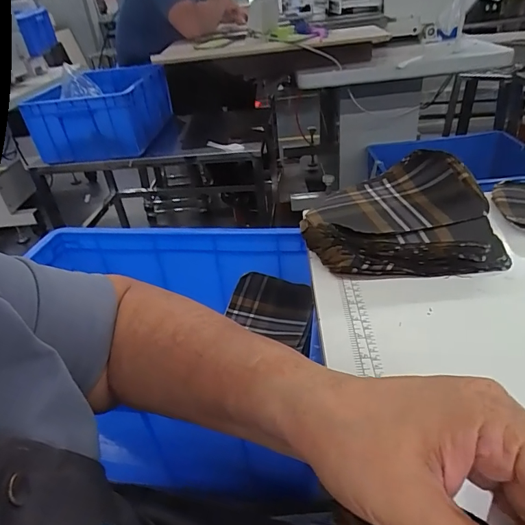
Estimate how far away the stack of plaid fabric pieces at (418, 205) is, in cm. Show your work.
Edge pixels: (300, 221), (489, 221)
True size ≈ 23.1 cm
Size in pixels = 489 − 300 = 189 px
Focal length ≈ 420 px
Distance from the camera = focal length × true size ÷ size in pixels = 420 × 23.1 ÷ 189 = 51.3 cm
